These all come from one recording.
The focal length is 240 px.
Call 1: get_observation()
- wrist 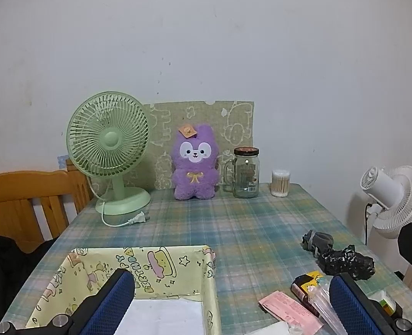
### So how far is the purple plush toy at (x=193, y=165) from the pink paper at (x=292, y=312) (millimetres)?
482 millimeters

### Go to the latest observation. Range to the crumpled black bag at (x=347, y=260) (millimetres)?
319 millimeters

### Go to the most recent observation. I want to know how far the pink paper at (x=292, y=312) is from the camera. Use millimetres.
257 millimeters

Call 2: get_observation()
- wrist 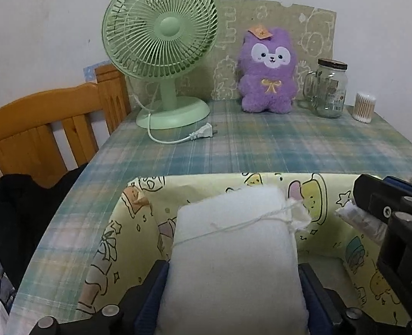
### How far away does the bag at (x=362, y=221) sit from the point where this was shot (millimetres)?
111 millimeters

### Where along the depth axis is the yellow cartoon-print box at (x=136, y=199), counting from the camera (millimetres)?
158 millimeters

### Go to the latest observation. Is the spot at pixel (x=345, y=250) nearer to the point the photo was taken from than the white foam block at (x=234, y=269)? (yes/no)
no

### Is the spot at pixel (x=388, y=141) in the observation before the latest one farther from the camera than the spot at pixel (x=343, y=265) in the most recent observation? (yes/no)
yes

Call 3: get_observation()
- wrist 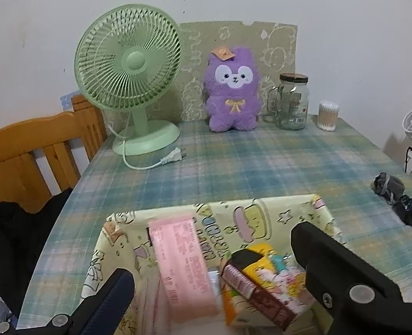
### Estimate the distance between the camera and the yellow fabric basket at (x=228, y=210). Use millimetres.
197 millimeters

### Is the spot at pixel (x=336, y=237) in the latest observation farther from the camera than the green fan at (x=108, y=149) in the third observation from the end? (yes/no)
no

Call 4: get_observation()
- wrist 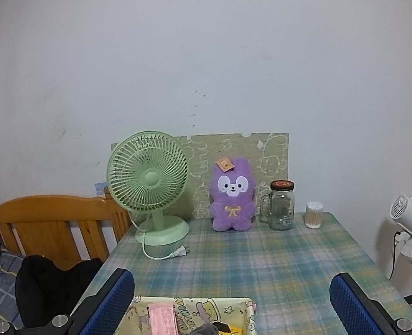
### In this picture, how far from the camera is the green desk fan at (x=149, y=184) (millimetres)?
564 millimeters

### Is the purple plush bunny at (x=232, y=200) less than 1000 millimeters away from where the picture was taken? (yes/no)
yes

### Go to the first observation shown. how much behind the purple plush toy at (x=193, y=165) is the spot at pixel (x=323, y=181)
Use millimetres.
140 millimeters

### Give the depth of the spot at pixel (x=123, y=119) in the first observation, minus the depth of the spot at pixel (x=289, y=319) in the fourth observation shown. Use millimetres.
204 millimeters

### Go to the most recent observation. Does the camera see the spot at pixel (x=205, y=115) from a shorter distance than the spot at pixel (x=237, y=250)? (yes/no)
no

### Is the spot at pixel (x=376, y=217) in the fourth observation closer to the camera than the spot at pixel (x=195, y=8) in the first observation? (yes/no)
no

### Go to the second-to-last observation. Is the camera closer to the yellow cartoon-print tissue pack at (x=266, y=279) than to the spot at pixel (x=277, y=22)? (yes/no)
yes

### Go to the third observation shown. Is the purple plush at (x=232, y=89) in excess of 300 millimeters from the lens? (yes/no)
yes

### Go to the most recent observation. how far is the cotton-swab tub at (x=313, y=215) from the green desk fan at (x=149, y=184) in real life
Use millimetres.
482 millimeters

